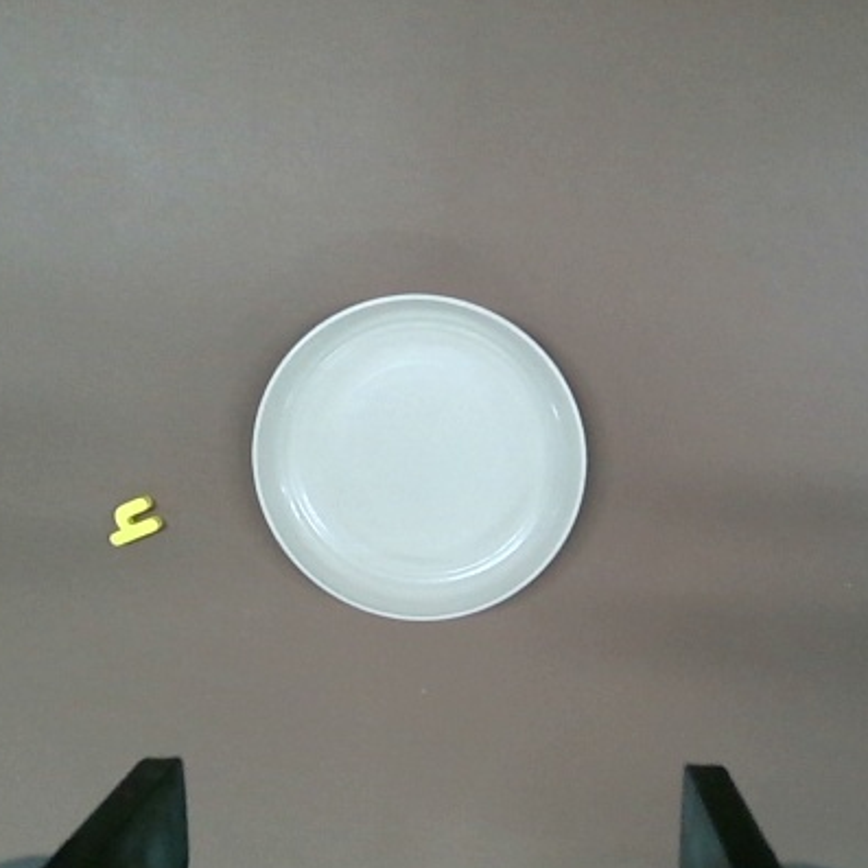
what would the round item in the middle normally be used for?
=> serving food
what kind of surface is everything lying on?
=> plain brownish-grey flat surface
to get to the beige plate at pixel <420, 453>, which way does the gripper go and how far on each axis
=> Left 3 cm, then up 3 cm, then forward 36 cm.
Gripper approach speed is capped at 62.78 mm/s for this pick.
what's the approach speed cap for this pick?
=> 62.78 mm/s
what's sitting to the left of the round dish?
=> a small yellow letter-shaped piece
